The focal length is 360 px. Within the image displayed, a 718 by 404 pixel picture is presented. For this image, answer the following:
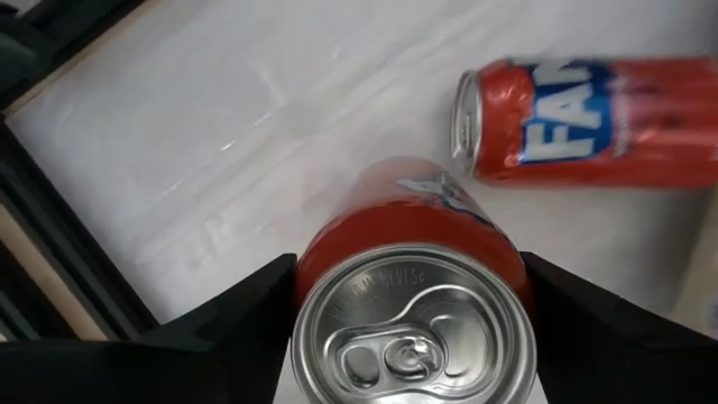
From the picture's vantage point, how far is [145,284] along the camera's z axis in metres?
0.240

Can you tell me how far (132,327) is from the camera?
22.5 cm

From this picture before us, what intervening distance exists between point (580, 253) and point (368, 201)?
19.4 cm

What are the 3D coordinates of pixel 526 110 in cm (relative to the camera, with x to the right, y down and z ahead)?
(7.1, -4.1, 15.5)

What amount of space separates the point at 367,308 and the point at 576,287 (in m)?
0.046

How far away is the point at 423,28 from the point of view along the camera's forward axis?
213mm

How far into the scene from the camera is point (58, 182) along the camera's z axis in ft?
0.758

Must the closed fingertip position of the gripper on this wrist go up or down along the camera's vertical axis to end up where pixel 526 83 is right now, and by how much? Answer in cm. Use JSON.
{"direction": "up", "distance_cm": 7.3}

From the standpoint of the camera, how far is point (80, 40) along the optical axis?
0.213 meters

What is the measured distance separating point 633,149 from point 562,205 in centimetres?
7.3

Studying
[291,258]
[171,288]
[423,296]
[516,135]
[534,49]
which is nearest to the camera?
[423,296]

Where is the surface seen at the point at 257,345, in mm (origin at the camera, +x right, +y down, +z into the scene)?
(-21, 27, 71)

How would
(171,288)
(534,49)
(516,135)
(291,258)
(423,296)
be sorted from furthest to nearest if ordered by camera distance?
(171,288), (534,49), (516,135), (291,258), (423,296)

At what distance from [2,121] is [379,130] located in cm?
23.5

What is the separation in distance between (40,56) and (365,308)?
240mm

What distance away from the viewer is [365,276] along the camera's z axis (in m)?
0.078

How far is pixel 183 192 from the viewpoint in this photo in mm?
231

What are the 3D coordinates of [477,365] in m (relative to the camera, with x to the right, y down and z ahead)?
(0.026, 0.035, 0.080)

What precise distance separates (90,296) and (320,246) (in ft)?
0.709

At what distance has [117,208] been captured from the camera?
0.765 ft

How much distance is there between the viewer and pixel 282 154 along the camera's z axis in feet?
0.741

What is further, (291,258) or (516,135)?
(516,135)

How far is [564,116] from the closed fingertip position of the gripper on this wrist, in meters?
0.106

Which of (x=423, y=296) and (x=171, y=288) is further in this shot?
(x=171, y=288)

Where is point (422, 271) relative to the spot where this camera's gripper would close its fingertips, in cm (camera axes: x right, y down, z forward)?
(0.3, -0.5, -3.3)

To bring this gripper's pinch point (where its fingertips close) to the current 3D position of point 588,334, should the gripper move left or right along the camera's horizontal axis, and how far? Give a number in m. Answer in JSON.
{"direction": "right", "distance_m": 0.031}

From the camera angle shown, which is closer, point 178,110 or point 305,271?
point 305,271
